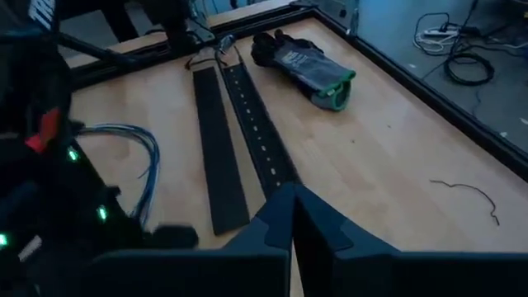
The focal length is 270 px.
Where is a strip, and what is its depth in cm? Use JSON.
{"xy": [229, 214], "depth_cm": 37.8}
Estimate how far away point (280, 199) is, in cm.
8.7
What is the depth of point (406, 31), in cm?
203.2
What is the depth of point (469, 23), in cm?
197.5
